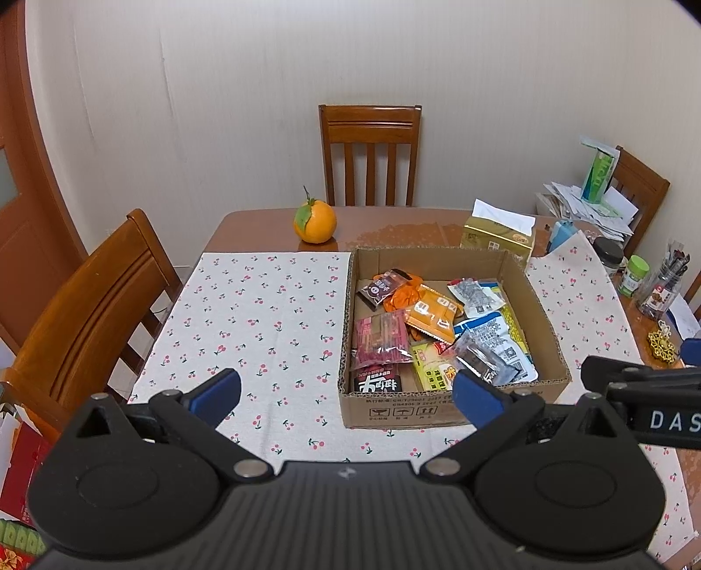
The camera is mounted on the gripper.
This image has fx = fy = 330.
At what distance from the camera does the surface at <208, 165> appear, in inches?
50.6 in.
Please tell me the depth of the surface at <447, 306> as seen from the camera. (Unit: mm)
412 mm.
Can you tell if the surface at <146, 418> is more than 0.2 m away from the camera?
No.
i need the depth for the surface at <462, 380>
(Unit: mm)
124 mm.
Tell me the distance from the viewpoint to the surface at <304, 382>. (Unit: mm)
391 mm.
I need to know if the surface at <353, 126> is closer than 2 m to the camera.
Yes.
